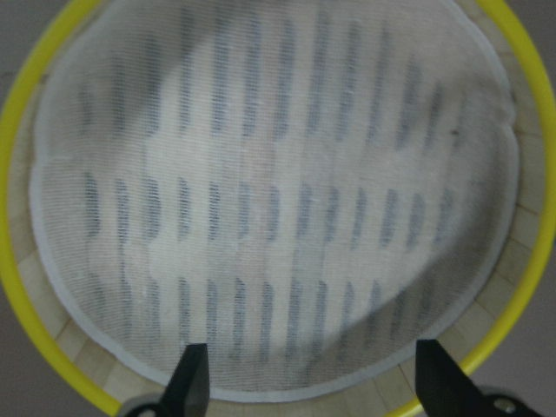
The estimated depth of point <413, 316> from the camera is 21 cm.
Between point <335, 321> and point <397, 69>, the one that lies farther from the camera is point <335, 321>.
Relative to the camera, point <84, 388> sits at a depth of 17 cm.
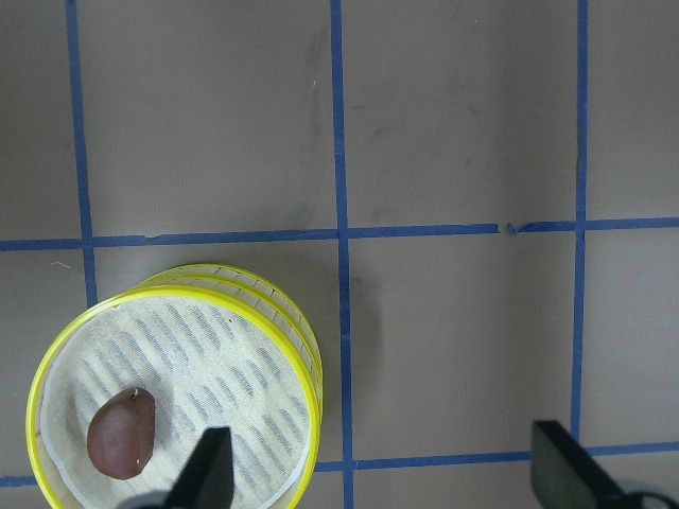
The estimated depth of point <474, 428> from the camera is 50 cm.
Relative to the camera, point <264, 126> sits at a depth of 46 cm.
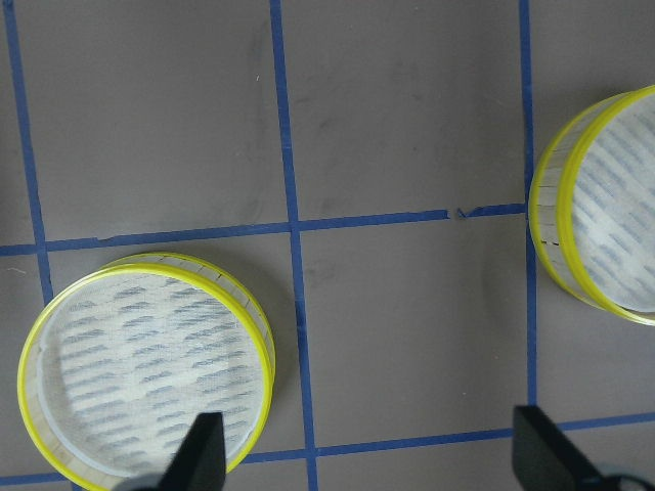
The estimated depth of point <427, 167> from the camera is 46 cm.
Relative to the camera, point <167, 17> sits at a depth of 43 cm.
